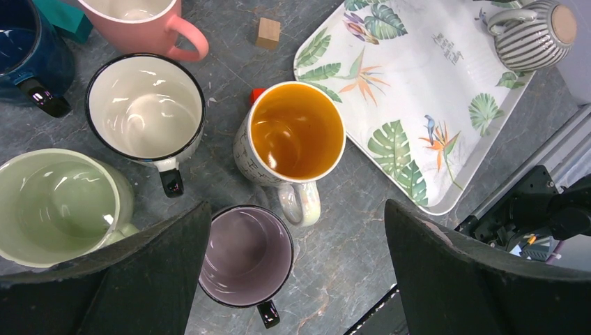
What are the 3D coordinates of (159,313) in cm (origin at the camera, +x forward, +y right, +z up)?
(9.4, -4.4, -4.6)

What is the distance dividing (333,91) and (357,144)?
0.08 m

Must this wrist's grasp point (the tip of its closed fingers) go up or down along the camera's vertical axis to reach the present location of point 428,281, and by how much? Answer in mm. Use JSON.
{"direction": "down", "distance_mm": 18}

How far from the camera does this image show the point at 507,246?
1.518 ft

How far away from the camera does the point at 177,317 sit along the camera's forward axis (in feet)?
0.35

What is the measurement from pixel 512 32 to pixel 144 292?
0.59 meters

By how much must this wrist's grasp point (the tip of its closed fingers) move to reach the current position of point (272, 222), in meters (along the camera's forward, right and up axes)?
(0.154, -0.026, -0.036)

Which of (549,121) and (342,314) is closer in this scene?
(342,314)

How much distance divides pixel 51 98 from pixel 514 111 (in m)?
0.63

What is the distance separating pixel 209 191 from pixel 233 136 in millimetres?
70

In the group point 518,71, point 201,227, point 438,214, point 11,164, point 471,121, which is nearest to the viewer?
point 201,227

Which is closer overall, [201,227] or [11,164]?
[201,227]

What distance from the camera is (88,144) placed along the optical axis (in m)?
0.31

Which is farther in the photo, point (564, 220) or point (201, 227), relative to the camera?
point (564, 220)

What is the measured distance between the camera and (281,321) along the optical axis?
0.35m

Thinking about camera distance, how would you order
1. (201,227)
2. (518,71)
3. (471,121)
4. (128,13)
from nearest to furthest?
(201,227) < (128,13) < (471,121) < (518,71)

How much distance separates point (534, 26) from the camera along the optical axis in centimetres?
43.9

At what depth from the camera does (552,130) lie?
53.8 cm

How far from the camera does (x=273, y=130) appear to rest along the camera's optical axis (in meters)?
0.36

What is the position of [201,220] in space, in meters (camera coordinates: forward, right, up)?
(0.134, -0.044, -0.023)

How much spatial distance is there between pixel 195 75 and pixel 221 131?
0.07 m

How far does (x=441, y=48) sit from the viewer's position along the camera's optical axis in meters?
0.46

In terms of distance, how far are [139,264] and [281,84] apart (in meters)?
0.20

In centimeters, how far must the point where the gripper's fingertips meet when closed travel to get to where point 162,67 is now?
18.6

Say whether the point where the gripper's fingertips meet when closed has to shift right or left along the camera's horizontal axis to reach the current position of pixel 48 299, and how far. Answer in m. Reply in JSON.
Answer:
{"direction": "left", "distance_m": 0.043}

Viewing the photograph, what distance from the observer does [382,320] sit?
1.300ft

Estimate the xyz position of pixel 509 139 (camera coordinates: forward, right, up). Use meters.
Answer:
(0.501, 0.352, 0.049)
